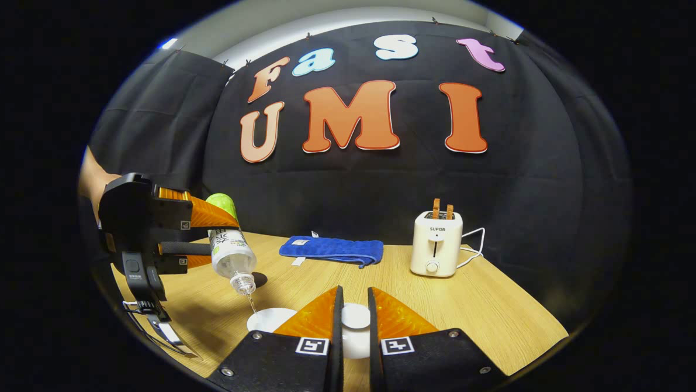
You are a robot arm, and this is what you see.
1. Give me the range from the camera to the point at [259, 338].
5.7 cm
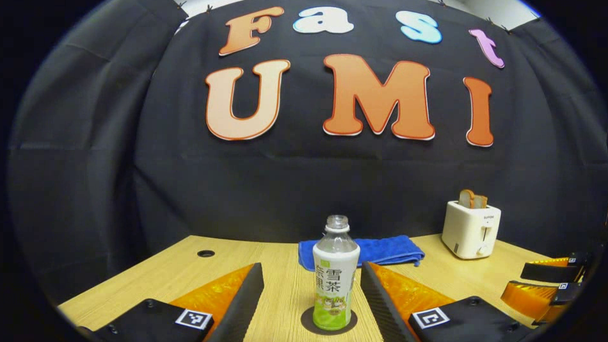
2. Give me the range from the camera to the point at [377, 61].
51.9 cm
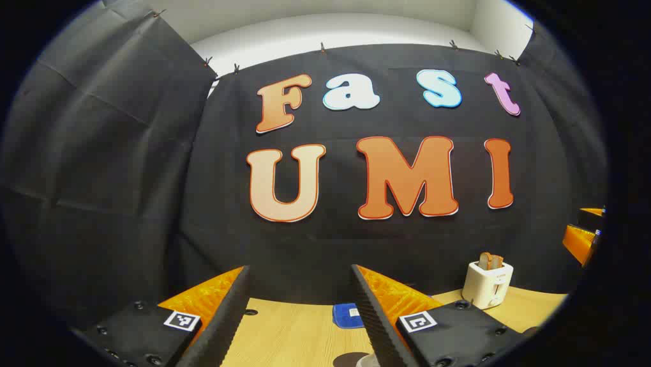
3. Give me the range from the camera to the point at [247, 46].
109.3 cm
